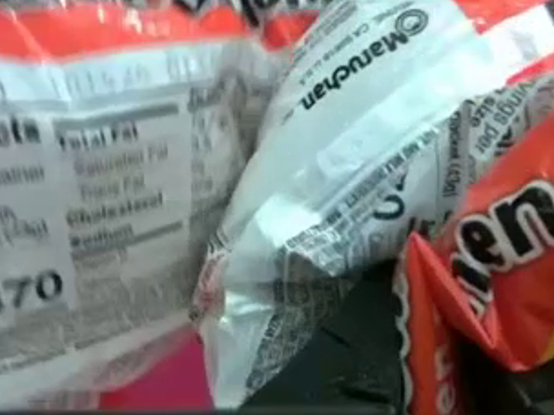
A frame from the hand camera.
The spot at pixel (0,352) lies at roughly 11.6 cm from the camera.
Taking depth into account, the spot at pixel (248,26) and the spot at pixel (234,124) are 2.0 cm apart.
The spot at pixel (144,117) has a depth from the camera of 10.9 cm.
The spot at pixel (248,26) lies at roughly 11.8 cm from the camera.
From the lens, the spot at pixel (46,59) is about 10.3 cm away.
